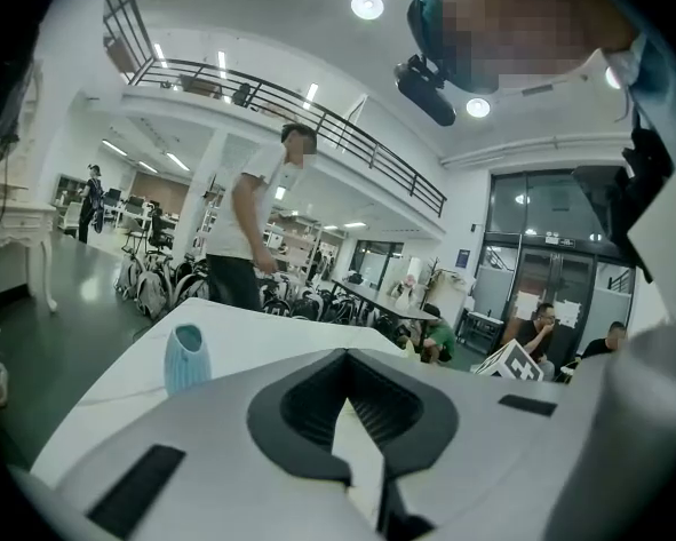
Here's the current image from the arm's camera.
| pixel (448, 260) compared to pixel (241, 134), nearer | pixel (241, 134) |
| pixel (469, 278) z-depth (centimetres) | 319 |
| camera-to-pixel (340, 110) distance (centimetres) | 390 |
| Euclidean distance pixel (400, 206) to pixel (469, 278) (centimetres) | 217 |
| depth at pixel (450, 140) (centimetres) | 360 |
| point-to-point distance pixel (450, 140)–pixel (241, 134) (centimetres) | 515 |
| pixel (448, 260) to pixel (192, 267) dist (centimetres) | 495 |
